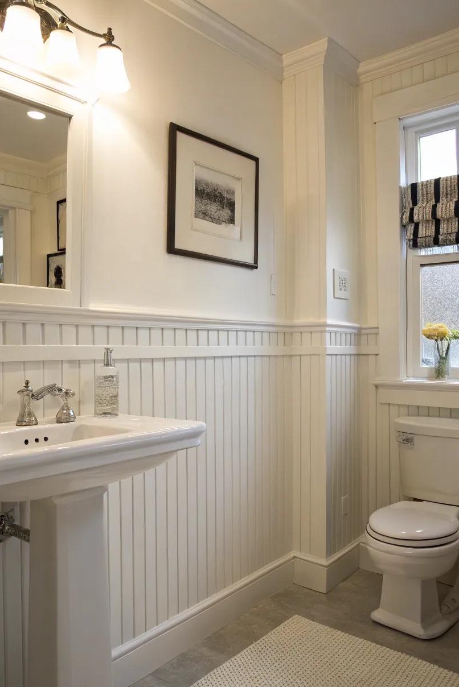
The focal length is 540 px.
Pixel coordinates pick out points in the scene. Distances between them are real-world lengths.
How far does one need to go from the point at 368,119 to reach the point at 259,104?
641 millimetres

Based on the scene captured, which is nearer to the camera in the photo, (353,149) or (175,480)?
(175,480)

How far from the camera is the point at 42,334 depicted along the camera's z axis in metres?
1.54

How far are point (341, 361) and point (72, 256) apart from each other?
1424mm

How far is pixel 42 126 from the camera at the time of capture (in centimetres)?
155

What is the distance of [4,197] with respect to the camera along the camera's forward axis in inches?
57.8

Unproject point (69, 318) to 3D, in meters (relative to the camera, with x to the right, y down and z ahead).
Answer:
(-0.48, -0.07, 1.59)

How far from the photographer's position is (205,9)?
82.0 inches

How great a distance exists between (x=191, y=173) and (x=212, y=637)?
1.75 m

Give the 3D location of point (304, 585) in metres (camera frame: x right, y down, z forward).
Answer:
(0.34, 1.10, 2.50)

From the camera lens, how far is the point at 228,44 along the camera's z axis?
7.35ft

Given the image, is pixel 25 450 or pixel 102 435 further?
pixel 102 435

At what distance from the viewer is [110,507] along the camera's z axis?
1713 millimetres

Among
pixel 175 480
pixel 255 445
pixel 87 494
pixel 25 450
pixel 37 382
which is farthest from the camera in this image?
pixel 255 445

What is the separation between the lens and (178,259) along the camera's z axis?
2.00m

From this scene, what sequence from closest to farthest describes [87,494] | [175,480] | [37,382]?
[87,494]
[37,382]
[175,480]

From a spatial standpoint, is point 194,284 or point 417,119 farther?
point 417,119

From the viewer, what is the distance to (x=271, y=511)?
8.00ft

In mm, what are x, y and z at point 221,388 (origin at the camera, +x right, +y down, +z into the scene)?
(-34, 179, 2184)

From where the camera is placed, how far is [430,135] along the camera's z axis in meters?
2.65

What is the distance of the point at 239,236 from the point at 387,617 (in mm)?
1613

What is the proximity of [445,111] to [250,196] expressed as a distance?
102 centimetres

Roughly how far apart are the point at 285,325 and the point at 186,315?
26.1 inches
